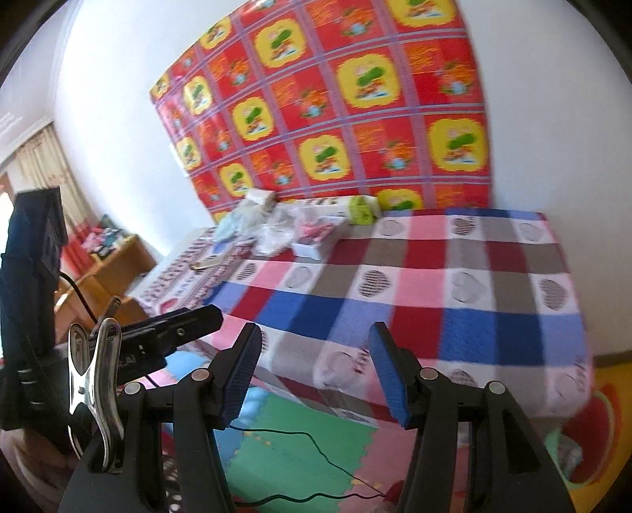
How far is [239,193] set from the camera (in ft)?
2.298

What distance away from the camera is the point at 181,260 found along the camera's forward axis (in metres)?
0.701

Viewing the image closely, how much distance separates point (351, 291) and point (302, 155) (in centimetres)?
34.7

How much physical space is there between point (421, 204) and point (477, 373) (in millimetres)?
383

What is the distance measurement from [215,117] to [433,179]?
0.572 meters

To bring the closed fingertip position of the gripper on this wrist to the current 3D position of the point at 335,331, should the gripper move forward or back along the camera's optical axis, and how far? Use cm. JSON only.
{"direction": "forward", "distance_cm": 19.6}

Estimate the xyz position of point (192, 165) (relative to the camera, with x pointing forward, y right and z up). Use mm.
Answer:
(696, -415, 337)

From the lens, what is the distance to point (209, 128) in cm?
56.6

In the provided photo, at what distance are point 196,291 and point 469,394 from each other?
57.3cm

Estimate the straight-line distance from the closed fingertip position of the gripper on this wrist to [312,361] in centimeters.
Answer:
19.2

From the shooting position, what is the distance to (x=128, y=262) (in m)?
1.446

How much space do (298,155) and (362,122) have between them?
0.589 ft

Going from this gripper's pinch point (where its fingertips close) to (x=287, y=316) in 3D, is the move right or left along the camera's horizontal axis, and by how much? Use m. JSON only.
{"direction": "left", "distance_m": 0.046}

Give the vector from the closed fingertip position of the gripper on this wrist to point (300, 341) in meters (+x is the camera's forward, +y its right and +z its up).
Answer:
(0.202, -0.023, -0.070)

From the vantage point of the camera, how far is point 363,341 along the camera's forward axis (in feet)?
0.981

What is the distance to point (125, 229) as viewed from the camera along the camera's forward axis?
1.446 metres

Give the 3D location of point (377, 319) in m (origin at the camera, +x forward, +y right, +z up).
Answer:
(0.317, 0.083, -0.073)

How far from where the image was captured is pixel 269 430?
893 millimetres

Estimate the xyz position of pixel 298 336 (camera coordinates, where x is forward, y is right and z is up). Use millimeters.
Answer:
(339, -25, -101)

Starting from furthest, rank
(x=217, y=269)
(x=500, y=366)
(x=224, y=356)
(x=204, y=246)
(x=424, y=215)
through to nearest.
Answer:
(x=204, y=246) → (x=217, y=269) → (x=424, y=215) → (x=500, y=366) → (x=224, y=356)

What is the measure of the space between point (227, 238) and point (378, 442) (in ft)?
2.995

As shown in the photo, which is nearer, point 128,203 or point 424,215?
point 424,215

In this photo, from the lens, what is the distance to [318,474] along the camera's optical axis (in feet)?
2.247

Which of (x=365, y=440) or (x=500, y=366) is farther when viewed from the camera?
(x=365, y=440)

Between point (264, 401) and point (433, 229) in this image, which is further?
point (264, 401)

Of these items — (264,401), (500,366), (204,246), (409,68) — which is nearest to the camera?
(500,366)

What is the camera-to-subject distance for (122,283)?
1.417 m
